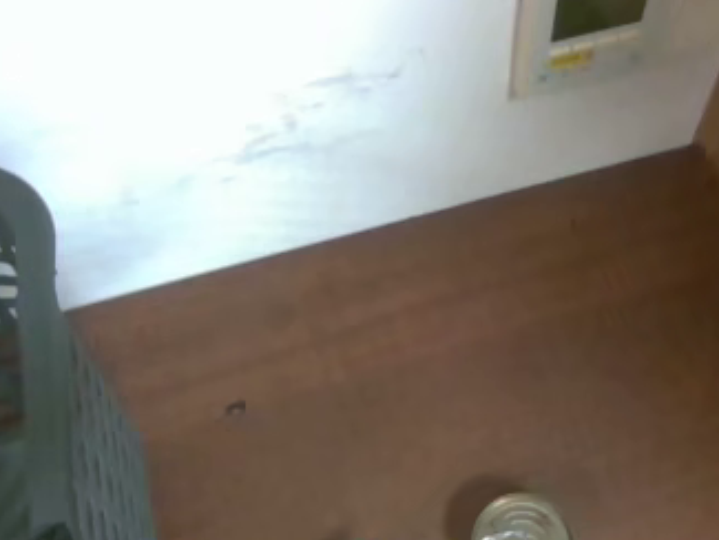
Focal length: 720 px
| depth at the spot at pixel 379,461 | 23.0 inches |
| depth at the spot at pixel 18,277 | 14.5 inches |
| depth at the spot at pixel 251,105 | 21.7 inches |
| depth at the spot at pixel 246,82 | 21.0 inches |
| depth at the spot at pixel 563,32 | 21.5 inches |
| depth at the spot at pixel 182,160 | 22.9 inches |
